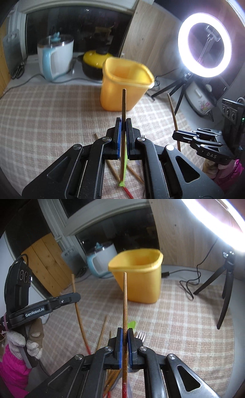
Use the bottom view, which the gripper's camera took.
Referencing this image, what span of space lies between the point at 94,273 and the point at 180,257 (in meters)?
0.44

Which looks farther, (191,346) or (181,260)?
(181,260)

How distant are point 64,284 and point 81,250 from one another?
12.57 inches

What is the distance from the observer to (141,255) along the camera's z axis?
0.26 meters

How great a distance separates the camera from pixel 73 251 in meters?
0.58

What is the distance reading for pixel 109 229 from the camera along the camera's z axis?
0.45 metres

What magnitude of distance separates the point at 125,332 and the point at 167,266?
0.42m

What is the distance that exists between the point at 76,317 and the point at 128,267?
299 millimetres

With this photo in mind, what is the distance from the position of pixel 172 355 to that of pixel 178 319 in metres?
0.20

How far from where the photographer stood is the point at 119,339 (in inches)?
3.75

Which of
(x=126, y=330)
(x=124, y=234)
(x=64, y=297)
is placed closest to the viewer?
(x=126, y=330)

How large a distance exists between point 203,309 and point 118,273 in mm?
277

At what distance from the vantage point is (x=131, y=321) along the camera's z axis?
0.28 meters

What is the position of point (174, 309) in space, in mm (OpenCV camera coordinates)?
(153, 12, 253)

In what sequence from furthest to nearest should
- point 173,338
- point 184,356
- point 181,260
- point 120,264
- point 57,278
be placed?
point 57,278 > point 181,260 > point 120,264 > point 173,338 > point 184,356

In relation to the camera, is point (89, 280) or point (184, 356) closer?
point (184, 356)

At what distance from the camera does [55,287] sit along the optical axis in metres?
0.52

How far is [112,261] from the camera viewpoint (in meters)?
0.26

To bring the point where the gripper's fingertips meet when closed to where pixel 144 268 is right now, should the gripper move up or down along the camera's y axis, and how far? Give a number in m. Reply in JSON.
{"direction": "up", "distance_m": 0.114}

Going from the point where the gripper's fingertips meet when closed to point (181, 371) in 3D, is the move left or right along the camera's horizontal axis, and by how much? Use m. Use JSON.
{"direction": "right", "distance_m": 0.044}

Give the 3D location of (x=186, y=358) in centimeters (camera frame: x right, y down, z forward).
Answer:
(14.9, 12.7, 16.0)

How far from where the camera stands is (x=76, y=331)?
313 millimetres

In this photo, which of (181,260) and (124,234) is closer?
(181,260)

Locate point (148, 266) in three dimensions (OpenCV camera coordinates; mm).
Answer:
(53, -83, 183)

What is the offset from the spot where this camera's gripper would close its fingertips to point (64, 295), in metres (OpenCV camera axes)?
(-0.106, -0.053, 0.014)

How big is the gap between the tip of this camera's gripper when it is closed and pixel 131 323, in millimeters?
142

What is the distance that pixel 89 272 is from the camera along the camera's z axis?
610 mm
